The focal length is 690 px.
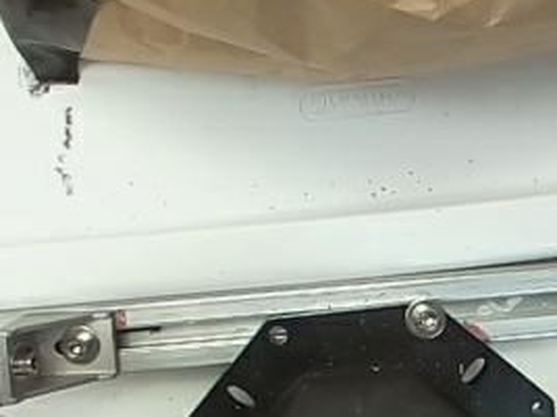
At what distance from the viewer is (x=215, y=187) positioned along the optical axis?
0.915 ft

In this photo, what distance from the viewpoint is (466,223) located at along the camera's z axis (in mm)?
270

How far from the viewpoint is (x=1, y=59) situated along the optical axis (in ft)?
0.942

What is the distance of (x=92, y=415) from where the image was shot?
0.283 meters

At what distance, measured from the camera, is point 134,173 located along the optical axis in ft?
0.923

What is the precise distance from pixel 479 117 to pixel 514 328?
0.085 m

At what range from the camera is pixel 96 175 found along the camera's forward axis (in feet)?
0.926

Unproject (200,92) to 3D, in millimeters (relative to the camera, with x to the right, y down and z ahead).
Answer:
(-32, -48, 281)

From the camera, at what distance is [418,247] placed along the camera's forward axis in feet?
0.890

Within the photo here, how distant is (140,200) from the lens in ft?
0.921

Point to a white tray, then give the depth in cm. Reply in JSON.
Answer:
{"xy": [381, 169], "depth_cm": 27.4}

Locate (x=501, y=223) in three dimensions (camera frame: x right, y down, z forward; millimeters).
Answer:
(88, 6, 269)

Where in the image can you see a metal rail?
(202, 337)
